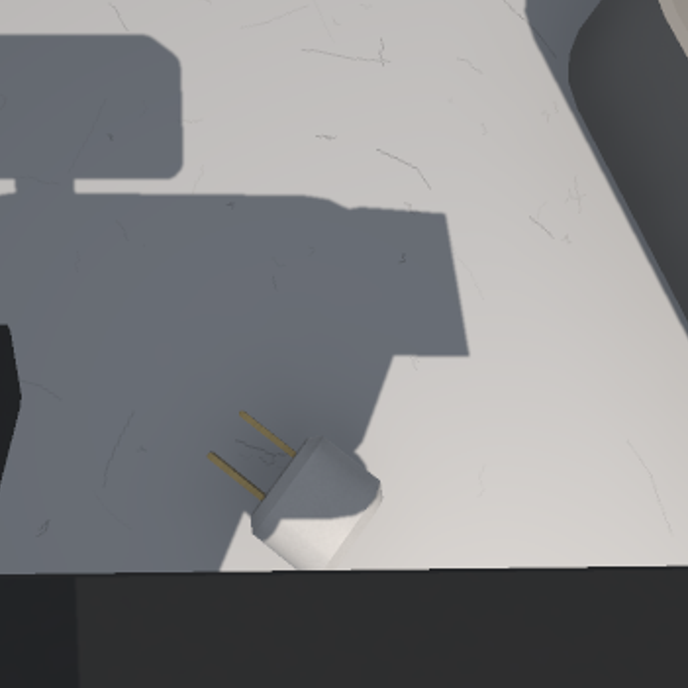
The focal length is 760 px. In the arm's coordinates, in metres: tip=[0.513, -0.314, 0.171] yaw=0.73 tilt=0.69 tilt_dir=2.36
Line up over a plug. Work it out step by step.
Plug: pixel (310, 502)
Going straight down, the gripper lands at: (322, 393)
Offset right in the image ≈ -0.004 m
Offset up in the image ≈ -0.026 m
Image right, in the arm's axes = (cos(yaw), sin(yaw)) = (cos(0.73), sin(0.73)) = (0.745, 0.667)
Image up, in the arm's axes = (-sin(yaw), cos(yaw)) = (-0.667, 0.745)
Move = offset right * image right + offset up * image up = -0.004 * (0.745, 0.667) + (-0.026) * (-0.667, 0.745) = (0.014, -0.022) m
Goal = tip + move = (0.513, -0.314) + (0.014, -0.022) = (0.527, -0.336) m
Distance to move = sqrt(0.014^2 + (-0.022)^2) = 0.026 m
Already lined up (within 0.02 m)? 0.026 >= 0.02, so no
